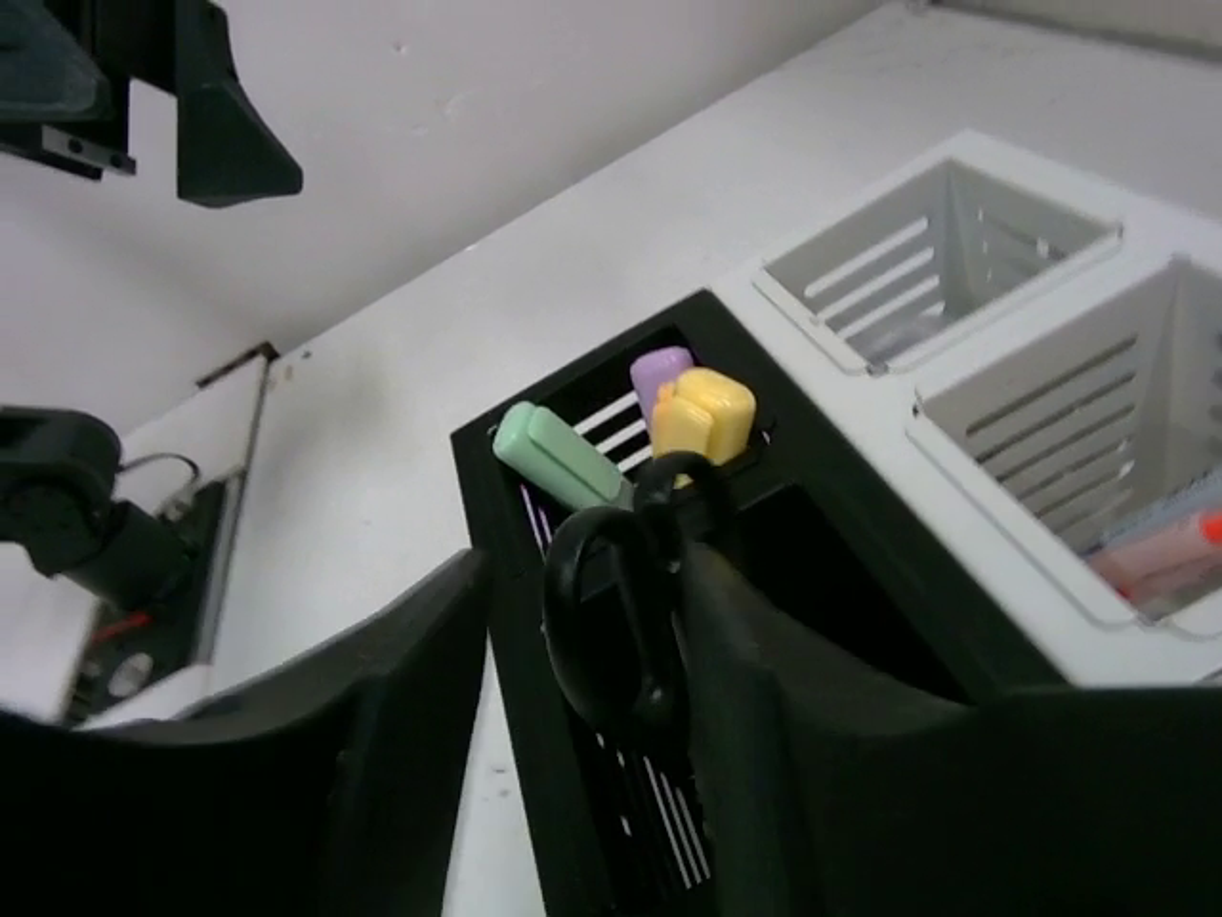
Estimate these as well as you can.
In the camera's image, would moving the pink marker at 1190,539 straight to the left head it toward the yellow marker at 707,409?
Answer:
Yes
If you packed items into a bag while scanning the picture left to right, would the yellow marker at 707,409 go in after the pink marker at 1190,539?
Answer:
No
